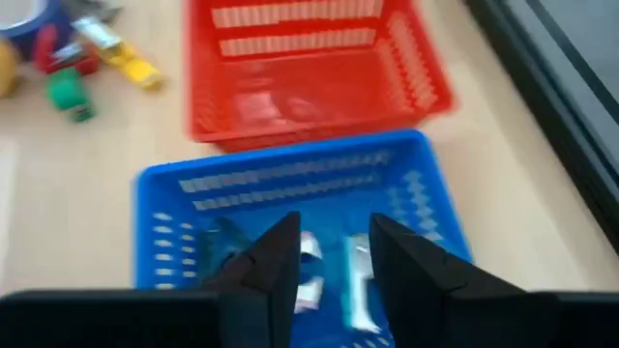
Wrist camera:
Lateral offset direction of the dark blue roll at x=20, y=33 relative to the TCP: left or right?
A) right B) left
B) left

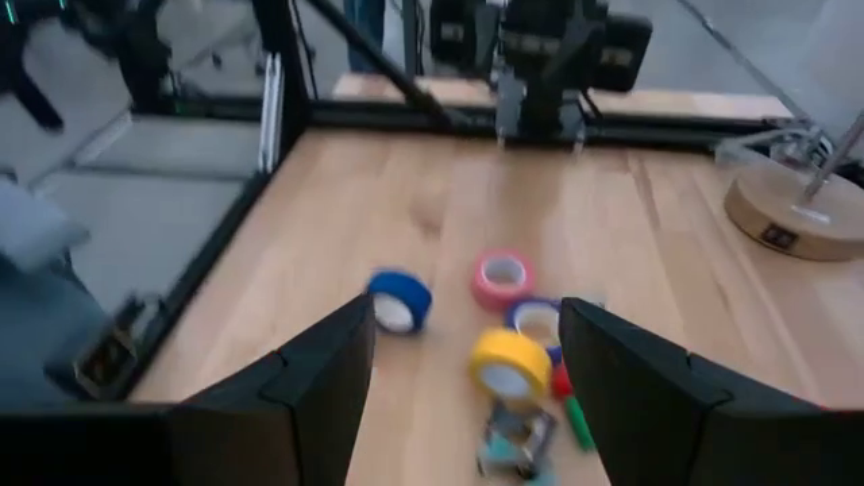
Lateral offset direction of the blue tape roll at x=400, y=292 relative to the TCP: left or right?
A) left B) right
A) left

